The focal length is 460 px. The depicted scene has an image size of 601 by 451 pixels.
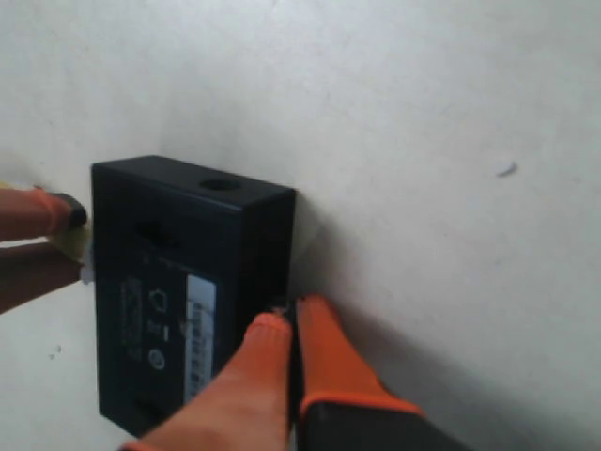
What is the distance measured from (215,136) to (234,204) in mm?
36

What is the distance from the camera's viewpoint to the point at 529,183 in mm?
88

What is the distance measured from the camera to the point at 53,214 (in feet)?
0.477

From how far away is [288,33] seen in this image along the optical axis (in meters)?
0.108

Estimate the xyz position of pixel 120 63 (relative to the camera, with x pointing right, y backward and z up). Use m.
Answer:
(-0.054, -0.142, 0.044)

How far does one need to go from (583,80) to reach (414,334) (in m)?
0.063

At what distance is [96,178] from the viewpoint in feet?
0.394

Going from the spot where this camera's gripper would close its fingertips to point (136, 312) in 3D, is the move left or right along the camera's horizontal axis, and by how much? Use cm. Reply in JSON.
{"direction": "left", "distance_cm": 4.2}

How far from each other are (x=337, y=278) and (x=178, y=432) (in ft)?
0.203

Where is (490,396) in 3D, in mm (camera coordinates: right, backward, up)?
(42, -102, -41)

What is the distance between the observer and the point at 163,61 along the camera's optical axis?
0.132m

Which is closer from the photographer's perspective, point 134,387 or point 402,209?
point 402,209

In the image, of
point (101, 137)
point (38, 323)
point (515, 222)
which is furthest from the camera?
point (38, 323)

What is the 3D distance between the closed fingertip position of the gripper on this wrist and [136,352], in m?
0.044

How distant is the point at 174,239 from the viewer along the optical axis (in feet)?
0.354

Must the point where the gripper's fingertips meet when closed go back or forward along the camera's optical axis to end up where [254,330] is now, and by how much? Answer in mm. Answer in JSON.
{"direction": "back", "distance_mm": 24}

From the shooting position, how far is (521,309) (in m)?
0.094

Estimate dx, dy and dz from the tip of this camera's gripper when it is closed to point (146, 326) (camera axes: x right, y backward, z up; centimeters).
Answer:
(-3.9, -0.1, 0.1)

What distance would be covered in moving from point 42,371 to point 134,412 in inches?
4.10

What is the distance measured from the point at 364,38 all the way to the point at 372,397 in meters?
0.071

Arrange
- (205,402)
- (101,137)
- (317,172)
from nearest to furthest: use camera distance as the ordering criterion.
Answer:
(205,402), (317,172), (101,137)

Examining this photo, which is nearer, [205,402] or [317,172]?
[205,402]

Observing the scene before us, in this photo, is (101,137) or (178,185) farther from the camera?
(101,137)

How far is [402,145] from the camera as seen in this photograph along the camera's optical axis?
10.0 centimetres

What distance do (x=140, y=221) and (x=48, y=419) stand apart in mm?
160

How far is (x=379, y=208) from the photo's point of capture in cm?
10.6

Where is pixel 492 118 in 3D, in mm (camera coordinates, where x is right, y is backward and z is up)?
(37, -89, 17)
